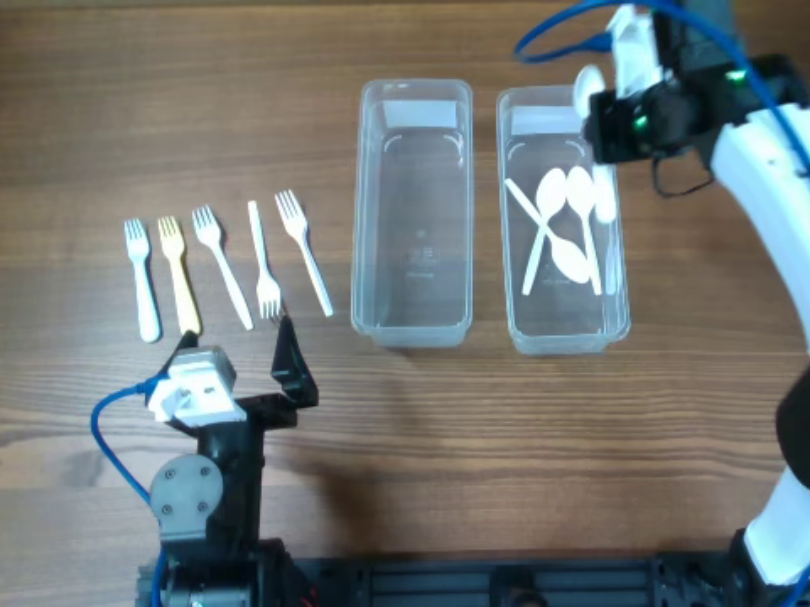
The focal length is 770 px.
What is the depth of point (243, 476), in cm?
66.9
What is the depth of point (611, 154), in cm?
71.4
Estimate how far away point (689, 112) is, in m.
0.561
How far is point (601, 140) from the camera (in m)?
0.709
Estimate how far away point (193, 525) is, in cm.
57.4
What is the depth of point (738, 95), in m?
0.542
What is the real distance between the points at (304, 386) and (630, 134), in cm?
37.8
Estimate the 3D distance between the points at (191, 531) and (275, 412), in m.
0.144
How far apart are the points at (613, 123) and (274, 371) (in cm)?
38.2
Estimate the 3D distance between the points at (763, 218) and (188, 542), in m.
0.477
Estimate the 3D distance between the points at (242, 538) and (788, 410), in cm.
45.0
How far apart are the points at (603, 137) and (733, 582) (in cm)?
42.7
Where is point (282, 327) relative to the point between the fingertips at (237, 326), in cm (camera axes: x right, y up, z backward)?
5.1, -0.1, 2.4
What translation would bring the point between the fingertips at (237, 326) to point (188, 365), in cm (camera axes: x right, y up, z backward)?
-4.8, -3.8, 0.0
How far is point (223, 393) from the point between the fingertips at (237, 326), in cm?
7.9
